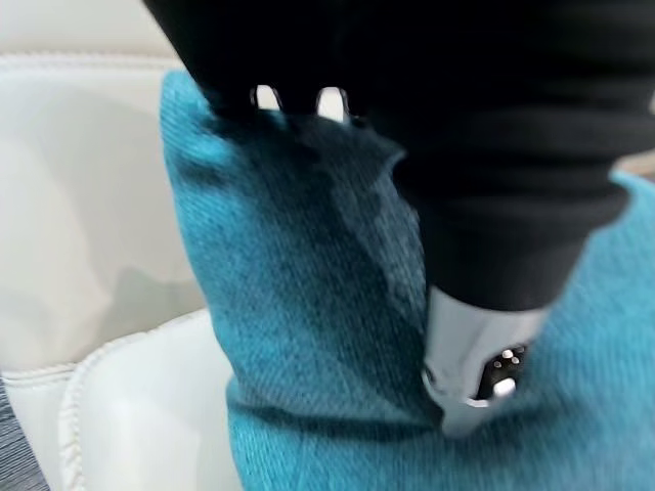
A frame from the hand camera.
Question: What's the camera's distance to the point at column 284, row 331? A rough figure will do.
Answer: about 9 centimetres

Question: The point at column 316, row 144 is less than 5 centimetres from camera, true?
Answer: no

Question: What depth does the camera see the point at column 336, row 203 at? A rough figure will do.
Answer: about 10 centimetres

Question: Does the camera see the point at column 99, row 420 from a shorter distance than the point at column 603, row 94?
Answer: no

